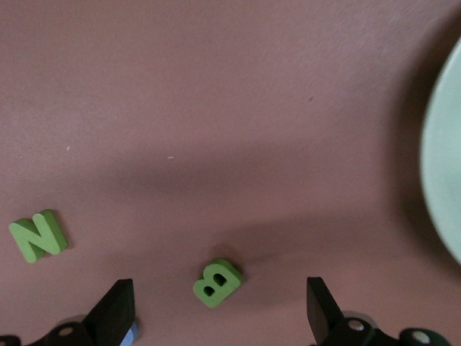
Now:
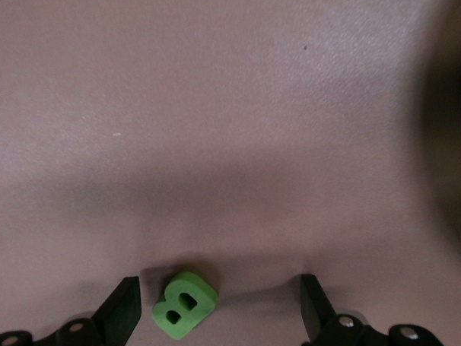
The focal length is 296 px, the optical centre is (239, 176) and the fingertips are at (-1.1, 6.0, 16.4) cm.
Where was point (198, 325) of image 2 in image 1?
[228, 297]
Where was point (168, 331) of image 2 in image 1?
[205, 302]
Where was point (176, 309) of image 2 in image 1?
[211, 285]
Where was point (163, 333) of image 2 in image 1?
[202, 303]
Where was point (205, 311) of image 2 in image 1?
[233, 287]
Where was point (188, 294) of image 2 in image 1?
[220, 274]
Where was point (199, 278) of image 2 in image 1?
[228, 263]
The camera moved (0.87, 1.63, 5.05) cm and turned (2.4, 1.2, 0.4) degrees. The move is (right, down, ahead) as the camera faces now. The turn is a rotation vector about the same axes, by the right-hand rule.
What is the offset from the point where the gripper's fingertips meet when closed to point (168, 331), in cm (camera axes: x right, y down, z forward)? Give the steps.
In image 1: (205, 302)
Lens distortion: small
Without the rotation = (205, 302) rotated by (-2.4, -1.2, -0.4) degrees = (199, 318)
Parallax in x = 199 - 168 = 31 px
Pixels from centre = 199 - 239 = -40 px
Depth = (focal length * move right - pixels from centre * move ahead) / parallax = (296 * 0.87 - (-40) * 5.05) / 31 = (257.52 - (-202)) / 31 = 459.52 / 31 = 14.8 cm
Right of the camera ≈ -3.6 cm
Down from the camera ≈ 7.9 cm
From the fingertips = (right, down, depth) - fingertips = (-3.6, 7.9, 14.8) - (-1.1, 6.0, 16.4) = (-2.5, 1.9, -1.6) cm
Would closing now pinch that exact spot? maybe
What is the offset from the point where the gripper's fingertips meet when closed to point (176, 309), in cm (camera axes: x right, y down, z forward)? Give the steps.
In image 1: (211, 285)
Lens distortion: small
Without the rotation = (211, 285) rotated by (-2.4, -1.2, -0.4) degrees = (205, 300)
Parallax in x = 205 - 176 = 29 px
Pixels from centre = 205 - 239 = -34 px
Depth = (focal length * move right - pixels from centre * move ahead) / parallax = (296 * 0.87 - (-34) * 5.05) / 29 = (257.52 - (-171.7)) / 29 = 429.22 / 29 = 14.8 cm
Right of the camera ≈ -3.2 cm
Down from the camera ≈ 6.8 cm
From the fingertips = (right, down, depth) - fingertips = (-3.2, 6.8, 14.8) - (-1.1, 6.0, 16.4) = (-2.1, 0.8, -1.6) cm
Would closing now pinch that exact spot? maybe
